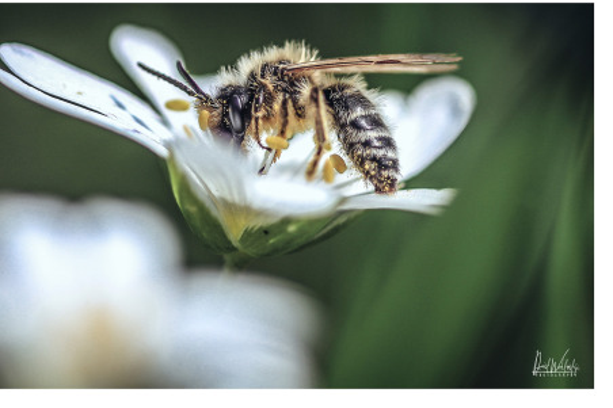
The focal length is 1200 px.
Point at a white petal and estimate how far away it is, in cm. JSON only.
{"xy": [80, 95], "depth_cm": 5.5}
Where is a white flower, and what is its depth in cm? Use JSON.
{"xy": [228, 171], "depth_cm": 5.1}
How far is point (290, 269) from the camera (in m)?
0.069
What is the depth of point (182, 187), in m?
0.053
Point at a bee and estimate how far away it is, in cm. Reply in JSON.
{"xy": [307, 105], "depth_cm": 5.7}
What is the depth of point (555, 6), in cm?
6.7
